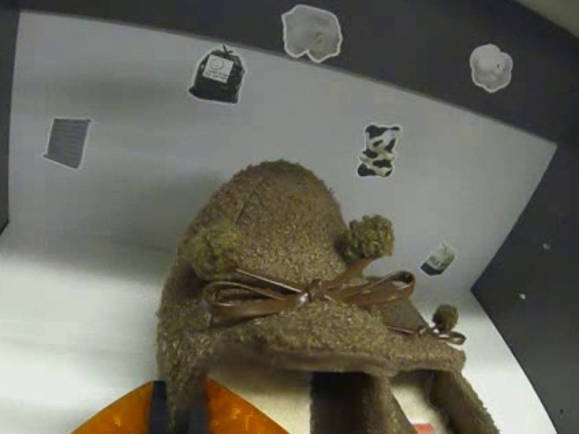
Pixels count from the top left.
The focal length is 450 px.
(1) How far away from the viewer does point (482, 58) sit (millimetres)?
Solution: 328 millimetres
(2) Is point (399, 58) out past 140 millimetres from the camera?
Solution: yes
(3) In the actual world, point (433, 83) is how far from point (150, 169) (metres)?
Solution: 0.245 metres
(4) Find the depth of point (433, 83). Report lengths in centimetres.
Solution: 33.3 centimetres
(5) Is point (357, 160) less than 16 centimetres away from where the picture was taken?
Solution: no
